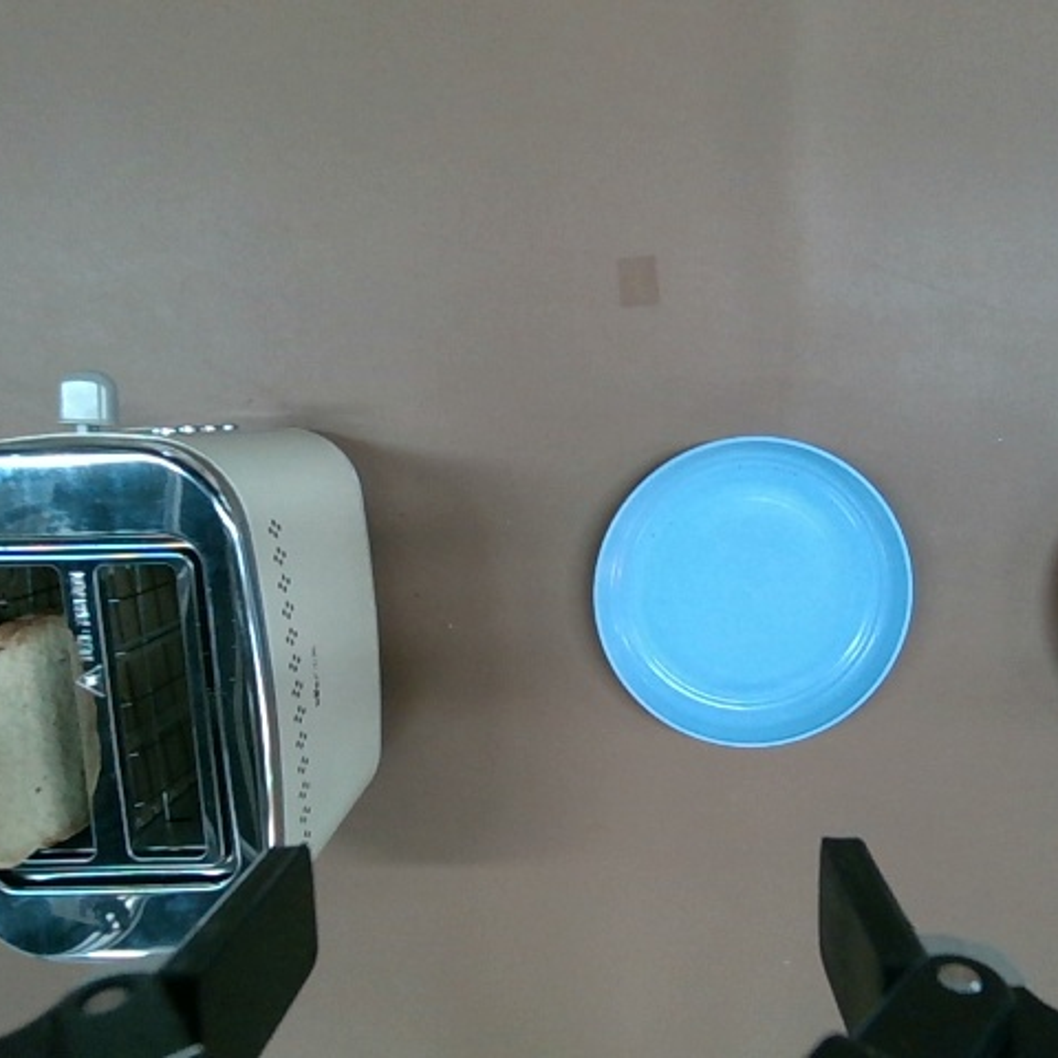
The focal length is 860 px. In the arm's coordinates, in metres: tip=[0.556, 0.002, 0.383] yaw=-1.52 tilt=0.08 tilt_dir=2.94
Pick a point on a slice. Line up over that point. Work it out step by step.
Slice: pixel (5, 739)
Spot straight below the gripper: (622, 538)
Gap right in the picture ≈ -0.262 m
Gap up in the picture ≈ -0.053 m
Picture right, in the arm's axes = (cos(yaw), sin(yaw)) = (cos(-1.52), sin(-1.52)) = (0.051, -0.999)
Picture up, in the arm's axes = (-sin(yaw), cos(yaw)) = (0.999, 0.051)
Move = gap right * picture right + gap up * picture up = -0.262 * (0.051, -0.999) + (-0.053) * (0.999, 0.051) = (-0.066, 0.259) m
New position = tip + move = (0.556, 0.002) + (-0.066, 0.259) = (0.490, 0.261) m
Length of the move = sqrt((-0.066)^2 + 0.259^2) = 0.267 m
Lined up to begin with (within 0.02 m)? 0.267 >= 0.02, so no
